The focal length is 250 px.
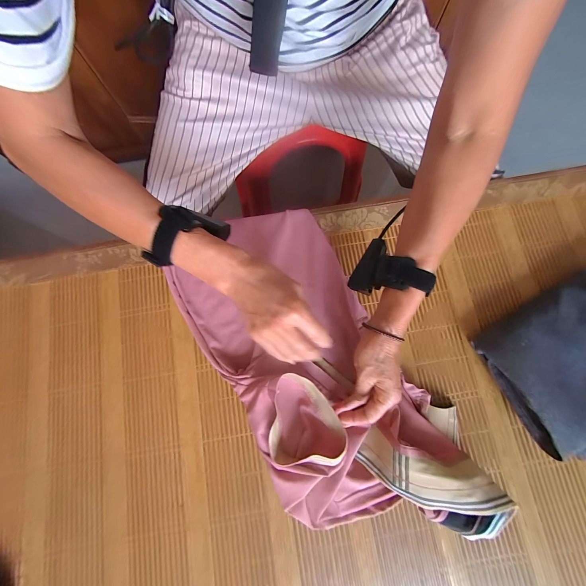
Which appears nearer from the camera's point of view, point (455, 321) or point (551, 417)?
point (551, 417)

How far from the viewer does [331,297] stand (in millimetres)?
376

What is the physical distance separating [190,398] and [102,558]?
22.2cm

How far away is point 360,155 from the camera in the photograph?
0.620m

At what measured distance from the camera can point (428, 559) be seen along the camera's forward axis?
12.61 inches

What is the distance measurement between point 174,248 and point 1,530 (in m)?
0.462

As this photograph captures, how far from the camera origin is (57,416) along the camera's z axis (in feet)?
1.186

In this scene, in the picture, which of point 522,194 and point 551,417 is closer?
point 551,417

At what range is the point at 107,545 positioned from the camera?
12.90 inches

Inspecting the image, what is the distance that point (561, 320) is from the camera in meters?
0.336

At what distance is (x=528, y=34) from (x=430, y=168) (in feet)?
0.315

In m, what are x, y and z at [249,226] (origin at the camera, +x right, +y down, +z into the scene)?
(-0.070, -0.109, 0.407)

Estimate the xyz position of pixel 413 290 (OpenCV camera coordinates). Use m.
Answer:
(0.127, -0.003, 0.263)

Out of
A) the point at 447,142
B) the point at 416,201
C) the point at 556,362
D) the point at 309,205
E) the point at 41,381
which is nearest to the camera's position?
the point at 447,142

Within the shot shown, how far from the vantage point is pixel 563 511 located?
325 millimetres

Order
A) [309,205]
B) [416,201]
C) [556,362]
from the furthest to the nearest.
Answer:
[309,205] → [556,362] → [416,201]

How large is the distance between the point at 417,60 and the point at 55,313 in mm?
667

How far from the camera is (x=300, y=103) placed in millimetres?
385

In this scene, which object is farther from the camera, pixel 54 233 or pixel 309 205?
pixel 54 233

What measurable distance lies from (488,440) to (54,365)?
2.093 feet

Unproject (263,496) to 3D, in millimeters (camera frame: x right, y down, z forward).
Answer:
(-40, 274, 335)

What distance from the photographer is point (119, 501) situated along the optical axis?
1.106 ft
